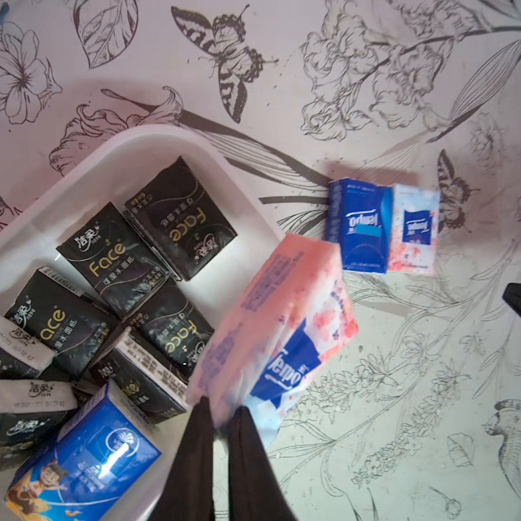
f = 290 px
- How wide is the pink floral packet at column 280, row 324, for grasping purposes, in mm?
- 34 millimetres
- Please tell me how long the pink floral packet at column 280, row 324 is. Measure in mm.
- 60 millimetres
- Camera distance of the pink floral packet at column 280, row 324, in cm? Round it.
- 8 centimetres
